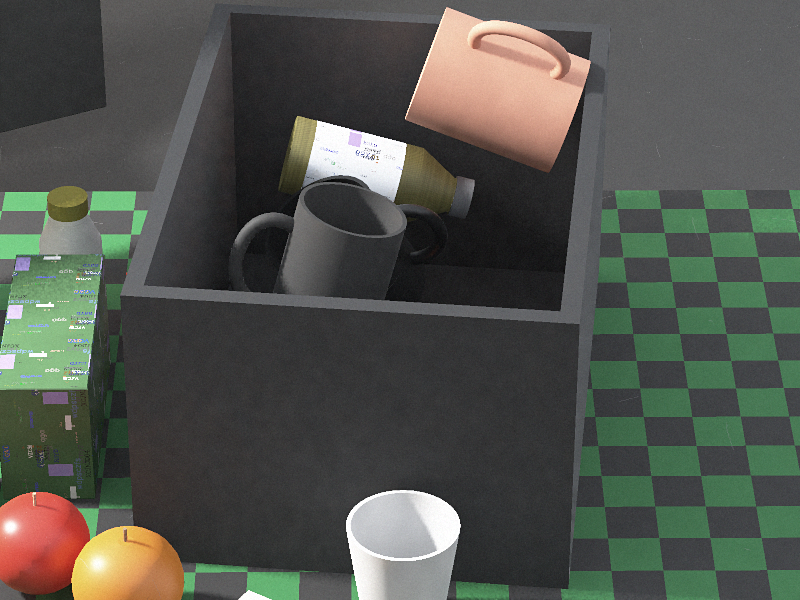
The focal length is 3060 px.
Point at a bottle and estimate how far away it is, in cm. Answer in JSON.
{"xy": [372, 166], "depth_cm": 223.7}
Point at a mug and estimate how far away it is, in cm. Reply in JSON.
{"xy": [499, 88], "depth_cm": 220.4}
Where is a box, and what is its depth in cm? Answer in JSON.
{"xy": [54, 375], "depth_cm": 213.0}
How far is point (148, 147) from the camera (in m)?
4.33
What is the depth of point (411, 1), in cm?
468.8
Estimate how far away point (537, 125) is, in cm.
220.8
